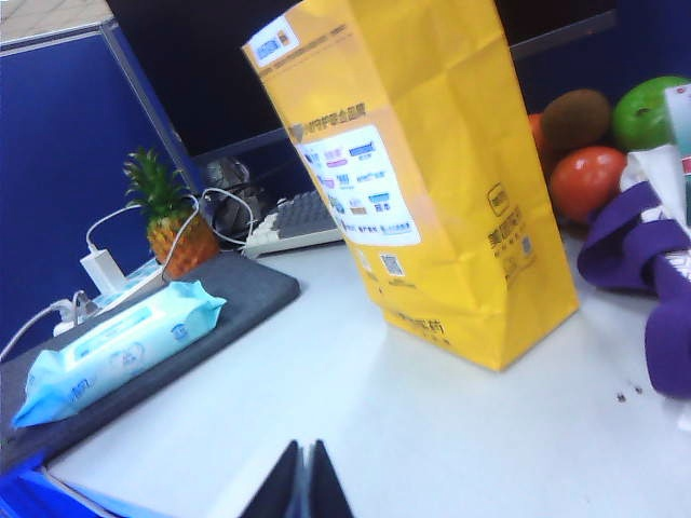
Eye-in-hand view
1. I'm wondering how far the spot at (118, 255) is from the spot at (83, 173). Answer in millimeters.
about 155mm
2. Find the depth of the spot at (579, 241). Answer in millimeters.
about 479mm
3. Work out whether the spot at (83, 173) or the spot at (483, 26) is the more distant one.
the spot at (83, 173)
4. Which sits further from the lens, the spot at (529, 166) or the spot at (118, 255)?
the spot at (118, 255)
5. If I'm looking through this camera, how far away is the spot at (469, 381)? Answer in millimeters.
about 368mm
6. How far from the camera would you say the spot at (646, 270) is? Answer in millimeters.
about 330mm
